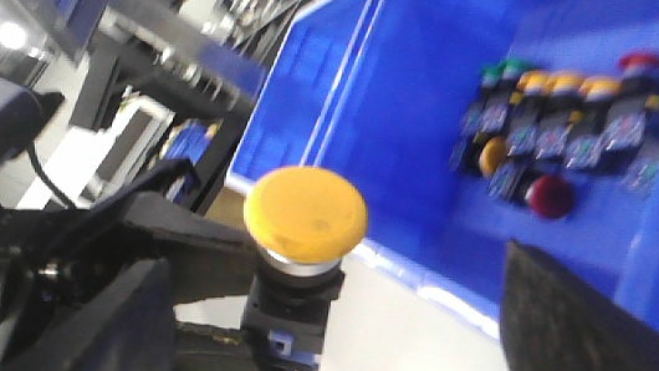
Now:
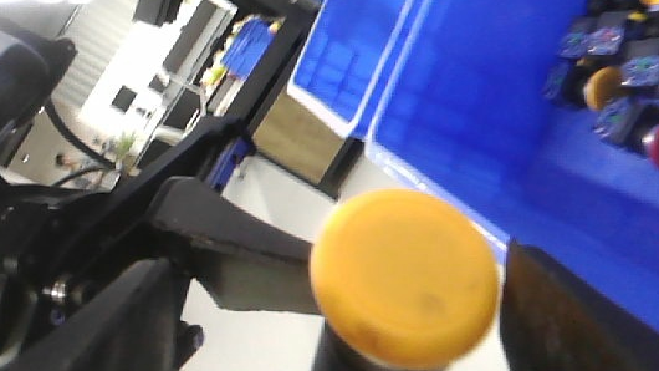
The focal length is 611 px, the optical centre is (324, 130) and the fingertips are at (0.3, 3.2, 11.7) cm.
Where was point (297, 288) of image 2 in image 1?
[235, 269]
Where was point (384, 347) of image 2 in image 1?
[291, 248]
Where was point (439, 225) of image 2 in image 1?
[328, 185]
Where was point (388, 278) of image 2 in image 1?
[290, 210]
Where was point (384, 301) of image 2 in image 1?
[291, 224]
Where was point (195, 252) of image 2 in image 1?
[157, 243]
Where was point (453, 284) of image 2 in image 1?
[335, 215]
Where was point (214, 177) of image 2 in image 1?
[170, 197]
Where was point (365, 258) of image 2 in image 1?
[275, 199]
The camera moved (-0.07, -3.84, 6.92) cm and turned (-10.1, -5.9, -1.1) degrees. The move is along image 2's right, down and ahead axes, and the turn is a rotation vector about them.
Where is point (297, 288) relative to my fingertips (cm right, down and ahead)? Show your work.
Same point in image 1: (235, 269)
Lens distortion: small
With the camera's turn undone = (235, 269) rotated by (10.1, 5.9, 1.1) degrees = (298, 157)
Parallax in y = 157 - 288 = -131 px
Pixels from centre = 157 - 130 = 27 px
Depth = (focal length * move down - pixels from centre * move ahead) / parallax = (611 * (-3.84) - 27 * 6.92) / (-131) = (-2346.24 - 186.84) / (-131) = -2533.08 / (-131) = 19.3 cm
Right of the camera = (x - centre x) * depth / focal length = (297 - 324) * 19.3 / 611 = -0.9 cm
Down from the camera = (y - centre y) * depth / focal length = (288 - 130) * 19.3 / 611 = 5.0 cm
Offset = (right, down, depth) - fingertips = (-0.9, 5.0, 19.3) - (0.3, 3.2, 11.7) = (-1.2, 1.8, 7.6) cm
Is that point where the fingertips would close? no
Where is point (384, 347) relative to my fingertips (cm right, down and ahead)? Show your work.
Same point in image 1: (291, 248)
Lens distortion: small
With the camera's turn undone = (291, 248) rotated by (10.1, 5.9, 1.1) degrees = (353, 139)
Parallax in y = 139 - 347 = -208 px
Pixels from centre = 139 - 130 = 9 px
Depth = (focal length * move down - pixels from centre * move ahead) / parallax = (611 * (-3.84) - 9 * 6.92) / (-208) = (-2346.24 - 62.28) / (-208) = -2408.52 / (-208) = 11.6 cm
Right of the camera = (x - centre x) * depth / focal length = (384 - 324) * 11.6 / 611 = 1.1 cm
Down from the camera = (y - centre y) * depth / focal length = (347 - 130) * 11.6 / 611 = 4.1 cm
Offset = (right, down, depth) - fingertips = (1.1, 4.1, 11.6) - (0.3, 3.2, 11.7) = (0.8, 0.9, -0.1) cm
Is that point where the fingertips would close? yes
